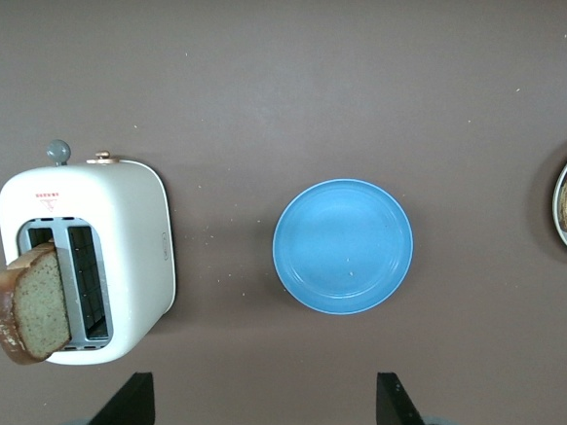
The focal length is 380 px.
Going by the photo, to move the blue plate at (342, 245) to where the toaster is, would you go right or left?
Left
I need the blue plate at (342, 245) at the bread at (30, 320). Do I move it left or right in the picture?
Left
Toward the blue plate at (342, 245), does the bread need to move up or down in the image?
Up
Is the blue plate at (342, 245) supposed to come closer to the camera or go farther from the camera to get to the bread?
Closer
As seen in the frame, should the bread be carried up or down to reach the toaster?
Up
